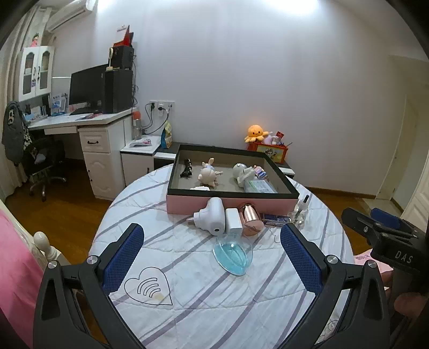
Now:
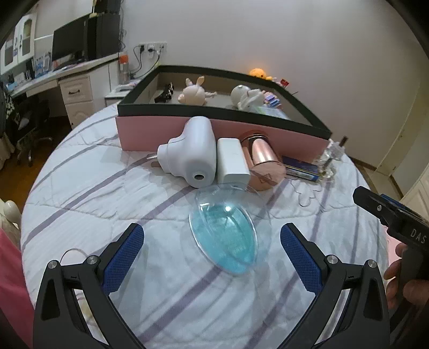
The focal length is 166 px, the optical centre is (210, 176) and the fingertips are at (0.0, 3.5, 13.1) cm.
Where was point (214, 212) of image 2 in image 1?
[225, 247]
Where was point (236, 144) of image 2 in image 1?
[235, 212]
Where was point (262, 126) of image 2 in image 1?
[251, 198]
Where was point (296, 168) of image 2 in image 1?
[273, 221]
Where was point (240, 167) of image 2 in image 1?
[238, 224]
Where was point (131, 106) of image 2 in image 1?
[176, 189]
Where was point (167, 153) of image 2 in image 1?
[200, 218]
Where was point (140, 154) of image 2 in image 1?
[180, 216]
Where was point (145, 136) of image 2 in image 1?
[183, 206]
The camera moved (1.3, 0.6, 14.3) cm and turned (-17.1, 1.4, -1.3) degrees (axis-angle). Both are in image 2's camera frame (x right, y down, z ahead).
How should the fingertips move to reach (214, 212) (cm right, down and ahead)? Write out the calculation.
In image 1: (225, 247)
Lens distortion: too large to triangulate
Estimated depth ≈ 14.1 cm
Right of the camera = (x - centre x) × depth / focal length = (214 - 210) × 14.1 / 166 = 0.3 cm
Down from the camera = (y - centre y) × depth / focal length = (212 - 176) × 14.1 / 166 = 3.1 cm
From the fingertips = (right, down, depth) - fingertips = (0.3, 3.1, 14.1) - (0.0, 3.5, 13.1) = (0.3, -0.4, 1.0) cm
Between the fingers? maybe
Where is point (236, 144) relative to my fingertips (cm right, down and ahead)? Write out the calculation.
In image 1: (235, 212)
Lens distortion: small
With the camera's turn undone = (235, 212) rotated by (17.1, -1.4, 1.3) degrees = (230, 162)
Parallax in y = 162 - 144 = 18 px
Pixels from centre = 162 - 176 = -14 px
Depth = (focal length × move down - pixels from centre × move ahead) / parallax = (166 × 0.6 - (-14) × 14.3) / 18 = (99.6 - (-200.2)) / 18 = 299.8 / 18 = 16.7 cm
Right of the camera = (x - centre x) × depth / focal length = (236 - 210) × 16.7 / 166 = 2.6 cm
Down from the camera = (y - centre y) × depth / focal length = (144 - 176) × 16.7 / 166 = -3.2 cm
From the fingertips = (right, down, depth) - fingertips = (2.6, -3.2, 16.7) - (0.0, 3.5, 13.1) = (2.6, -6.7, 3.6) cm
Between the fingers? no
